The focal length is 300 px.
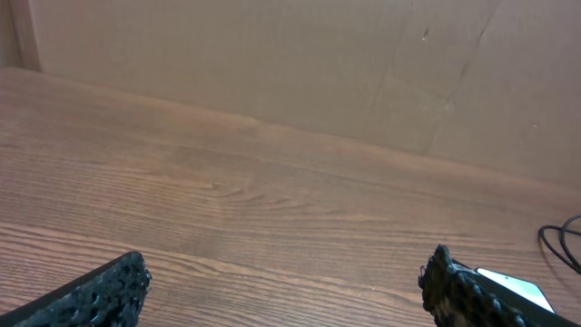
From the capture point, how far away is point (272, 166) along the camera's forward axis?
1.541 ft

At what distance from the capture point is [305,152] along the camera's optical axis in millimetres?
537

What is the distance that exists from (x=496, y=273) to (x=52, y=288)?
458 millimetres

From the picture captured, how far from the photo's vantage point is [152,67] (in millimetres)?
583

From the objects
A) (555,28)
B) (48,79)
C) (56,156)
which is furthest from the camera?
(48,79)

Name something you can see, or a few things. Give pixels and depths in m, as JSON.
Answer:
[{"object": "cardboard-coloured wall", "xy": [271, 63], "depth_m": 0.571}]

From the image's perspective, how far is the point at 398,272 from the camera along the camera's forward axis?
33.2 centimetres

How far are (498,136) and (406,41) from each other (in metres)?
0.296

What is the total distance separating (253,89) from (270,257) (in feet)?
1.251

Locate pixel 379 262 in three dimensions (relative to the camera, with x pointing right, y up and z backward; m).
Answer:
(0.103, -0.113, -0.340)

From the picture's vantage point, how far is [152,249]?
29.0 centimetres

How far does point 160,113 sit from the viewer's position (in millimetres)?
550

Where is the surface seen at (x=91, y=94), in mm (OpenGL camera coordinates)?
(-381, 131, -557)

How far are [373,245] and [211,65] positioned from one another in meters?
0.444

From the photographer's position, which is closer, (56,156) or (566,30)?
(56,156)

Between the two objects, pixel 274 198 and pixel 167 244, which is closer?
pixel 167 244

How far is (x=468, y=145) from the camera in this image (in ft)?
2.085

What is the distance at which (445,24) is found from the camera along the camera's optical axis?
52.7cm
